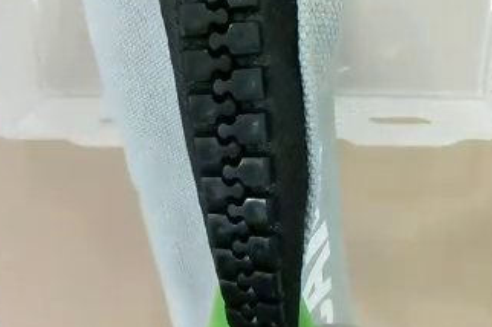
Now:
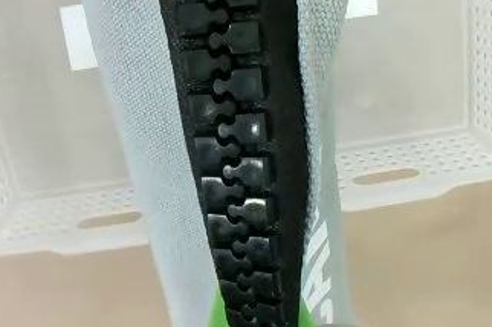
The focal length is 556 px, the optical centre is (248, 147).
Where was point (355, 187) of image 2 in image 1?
[368, 125]
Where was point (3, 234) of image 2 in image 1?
[25, 121]
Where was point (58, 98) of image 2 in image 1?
hidden
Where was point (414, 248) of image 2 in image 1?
[414, 208]
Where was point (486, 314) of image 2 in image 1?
[473, 291]
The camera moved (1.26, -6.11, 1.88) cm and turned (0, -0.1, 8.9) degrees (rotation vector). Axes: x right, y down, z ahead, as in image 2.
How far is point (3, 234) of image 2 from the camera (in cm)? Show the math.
Same point in image 1: (25, 121)
Lens distortion: too large to triangulate
Estimated depth ≈ 40.5 cm
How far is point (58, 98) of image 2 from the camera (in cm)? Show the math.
Same point in image 1: hidden, so can't triangulate
Estimated depth ≈ 42.7 cm
